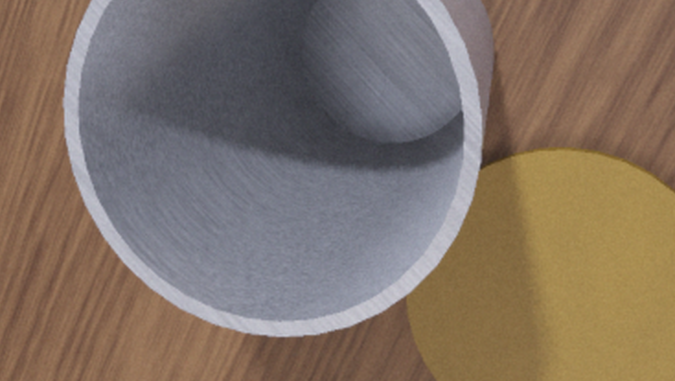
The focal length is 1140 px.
the coaster seen at (572, 300) to the point at (503, 280) straight line: 0.8 inches
distance camera to the coaster seen at (572, 300): 12.3 inches
closer to viewer the point at (466, 275) vs the point at (335, 208): the point at (335, 208)
camera range to the cup seen at (278, 116): 11.6 inches
camera-to-point at (15, 28) distance: 13.4 inches
